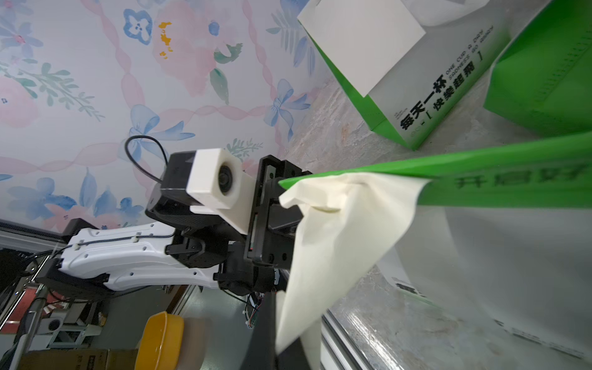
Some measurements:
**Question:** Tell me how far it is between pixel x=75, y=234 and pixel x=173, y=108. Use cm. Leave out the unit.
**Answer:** 34.1

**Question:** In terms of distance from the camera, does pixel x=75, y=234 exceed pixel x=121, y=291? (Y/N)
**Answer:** N.

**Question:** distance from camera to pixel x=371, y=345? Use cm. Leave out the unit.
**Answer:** 31.8

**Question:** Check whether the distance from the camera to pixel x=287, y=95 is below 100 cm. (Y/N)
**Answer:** Y.

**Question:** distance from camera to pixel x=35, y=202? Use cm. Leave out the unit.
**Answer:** 45.3

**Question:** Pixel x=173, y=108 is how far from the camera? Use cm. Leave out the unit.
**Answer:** 52.2

